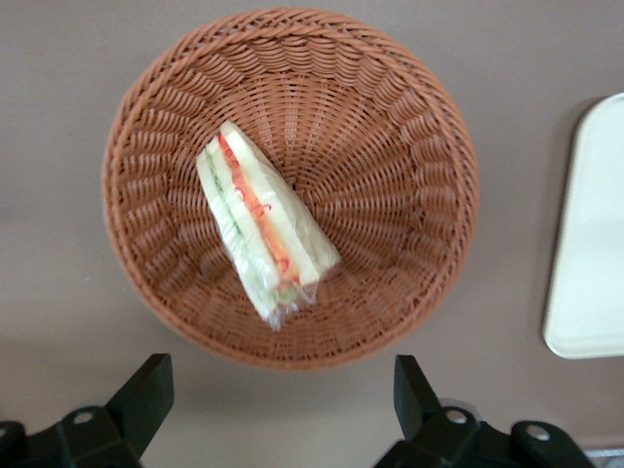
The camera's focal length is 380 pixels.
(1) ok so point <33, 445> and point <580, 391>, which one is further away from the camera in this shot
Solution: point <580, 391>
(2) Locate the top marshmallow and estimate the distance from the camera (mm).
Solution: not in the image
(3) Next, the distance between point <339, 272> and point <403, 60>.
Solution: roughly 190 mm
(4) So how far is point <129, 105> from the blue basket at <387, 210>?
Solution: not found
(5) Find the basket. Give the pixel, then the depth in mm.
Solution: <409, 116>, 294 mm
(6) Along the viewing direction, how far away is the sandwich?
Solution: roughly 258 mm
